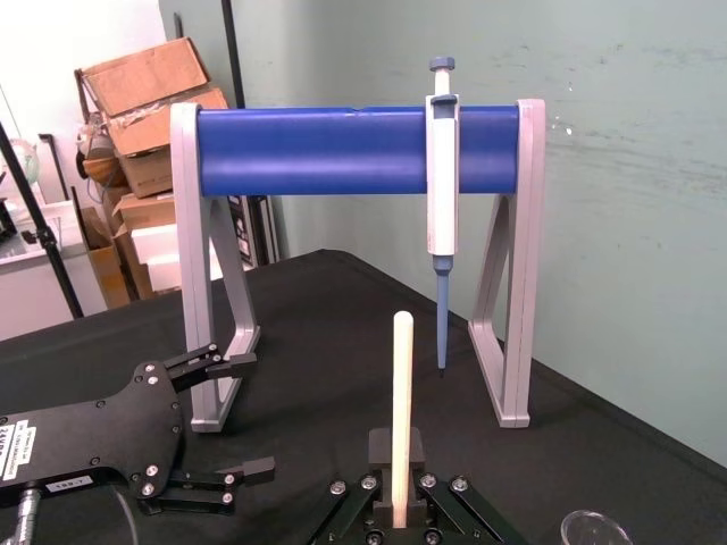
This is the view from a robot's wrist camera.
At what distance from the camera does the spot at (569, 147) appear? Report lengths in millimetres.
Estimated at 676 mm.
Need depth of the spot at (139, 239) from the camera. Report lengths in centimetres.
It's about 148.9 cm away.
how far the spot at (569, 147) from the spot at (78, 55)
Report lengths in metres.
Around 2.277 m, point to point.
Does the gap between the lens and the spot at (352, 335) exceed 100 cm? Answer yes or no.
no
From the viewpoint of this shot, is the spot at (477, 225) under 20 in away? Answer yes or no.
no
